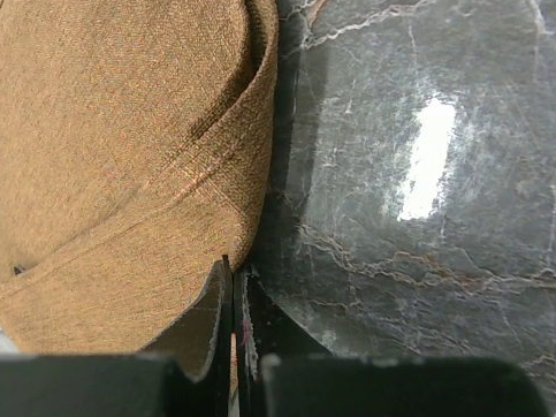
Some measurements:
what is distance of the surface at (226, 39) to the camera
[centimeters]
13.7
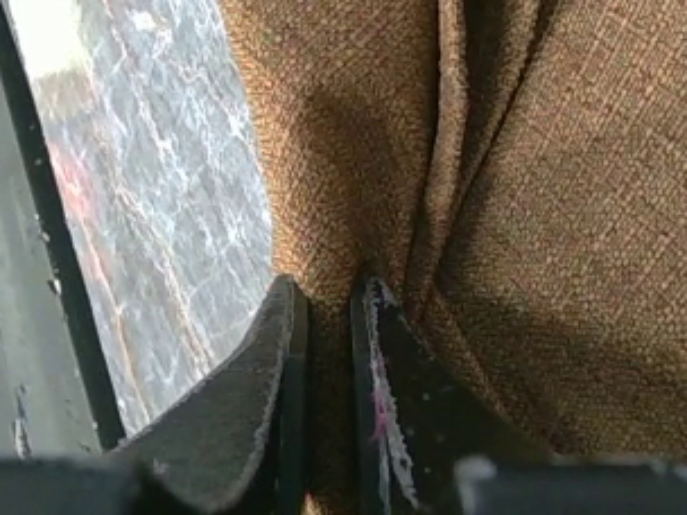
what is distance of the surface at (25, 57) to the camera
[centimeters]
28.7
